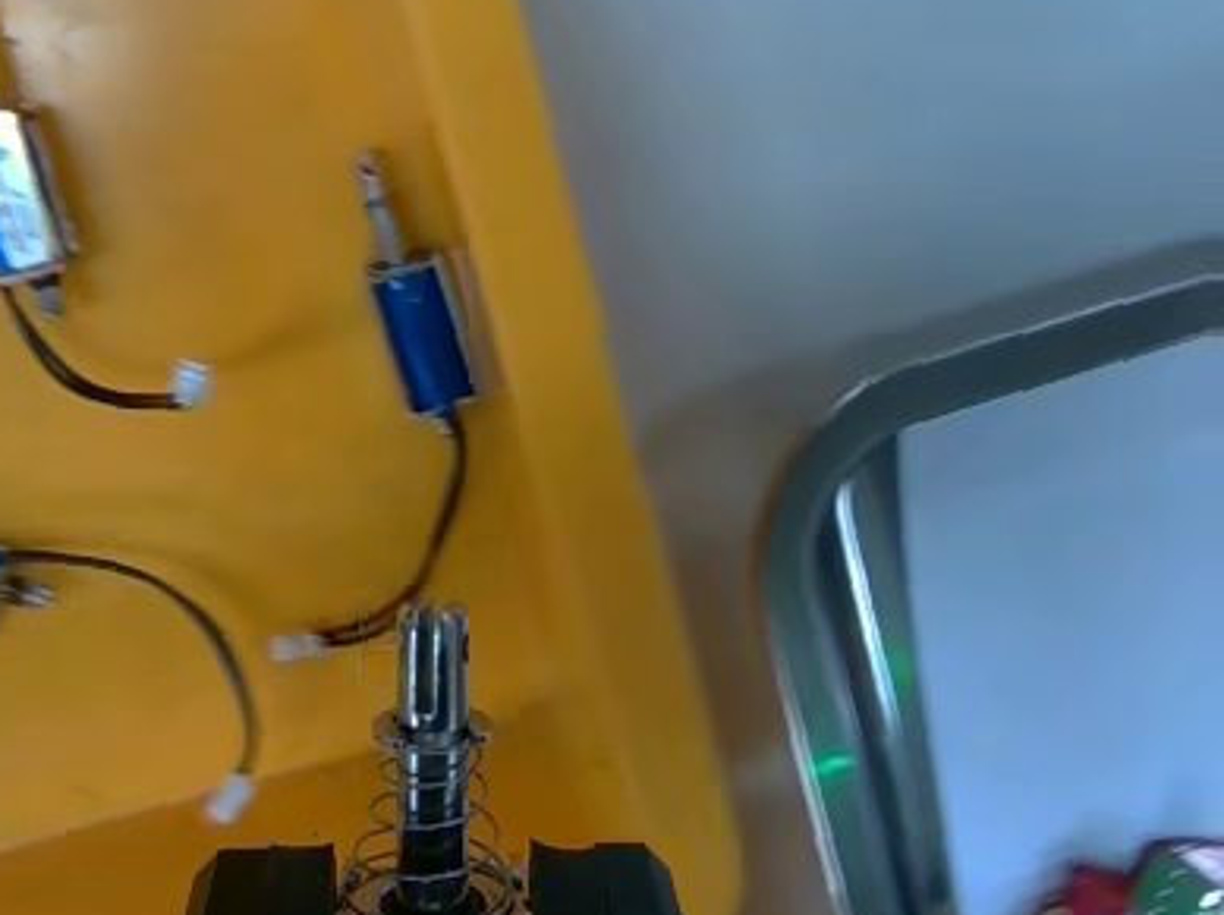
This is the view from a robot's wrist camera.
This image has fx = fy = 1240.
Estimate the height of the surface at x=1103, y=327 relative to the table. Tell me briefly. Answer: It's 1.2 in up.
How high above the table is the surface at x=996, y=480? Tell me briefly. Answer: It's 0.0 in up.
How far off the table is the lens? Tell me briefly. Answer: It's 9.5 in up.
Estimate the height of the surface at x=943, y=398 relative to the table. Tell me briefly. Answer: It's 1.2 in up.
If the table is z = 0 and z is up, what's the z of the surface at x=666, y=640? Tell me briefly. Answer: It's 2.6 in up.
